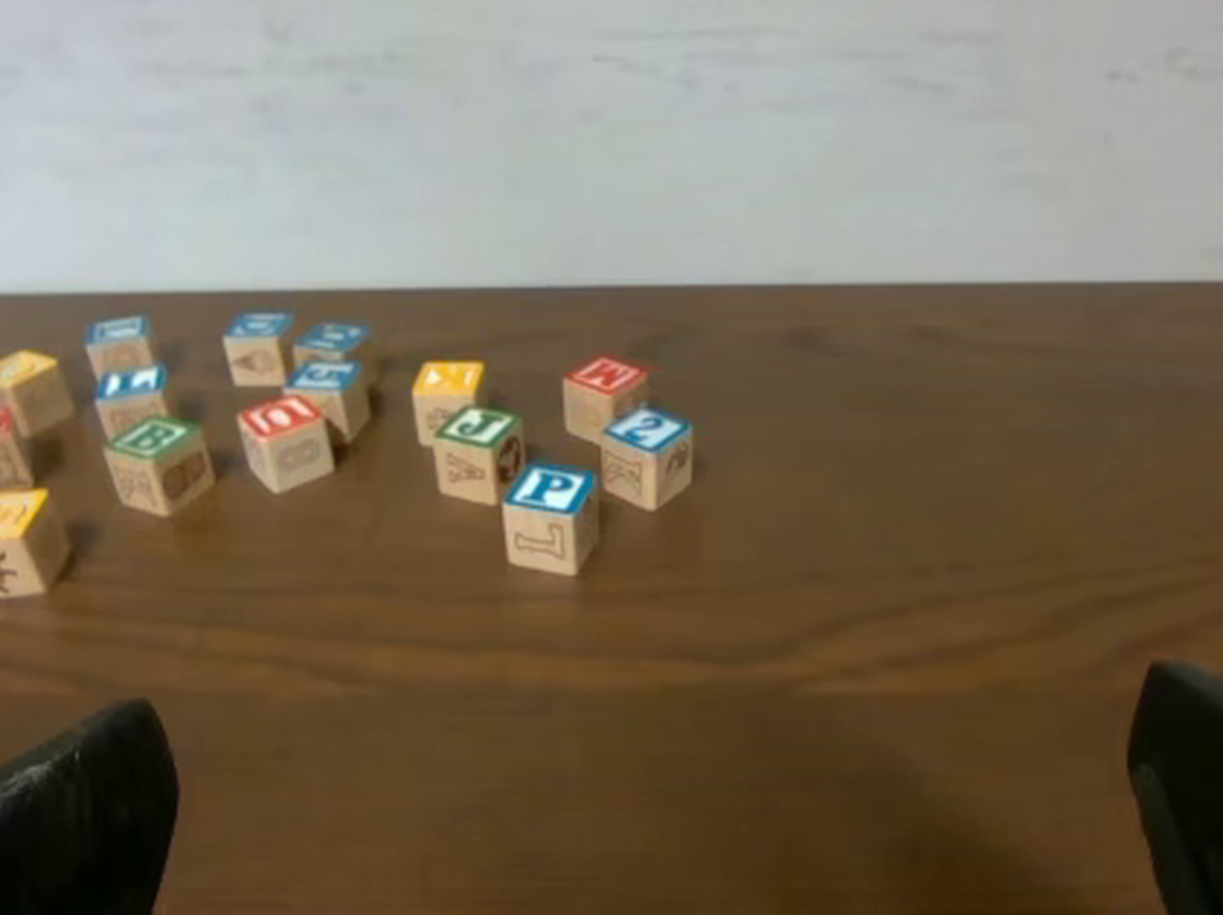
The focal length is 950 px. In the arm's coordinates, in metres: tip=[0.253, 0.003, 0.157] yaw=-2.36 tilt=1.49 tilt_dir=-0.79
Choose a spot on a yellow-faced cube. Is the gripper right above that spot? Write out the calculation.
Yellow-faced cube: pixel (4, 541)
Going straight down, the gripper lands: below the picture
Offset right in the picture ≈ -0.238 m
Offset up in the picture ≈ 0.220 m
Picture right, in the arm's axes = (cos(yaw), sin(yaw)) = (cos(-2.36), sin(-2.36)) = (-0.710, -0.704)
Picture up, in the arm's axes = (-sin(yaw), cos(yaw)) = (0.704, -0.710)
Move = offset right * picture right + offset up * picture up = -0.238 * (-0.710, -0.704) + 0.220 * (0.704, -0.710) = (0.324, 0.011) m
Goal = tip + move = (0.253, 0.003) + (0.324, 0.011) = (0.577, 0.014) m
Distance to move = sqrt(0.324^2 + 0.011^2) = 0.324 m
Lined up (within 0.02 m)? 0.324 >= 0.02, so no
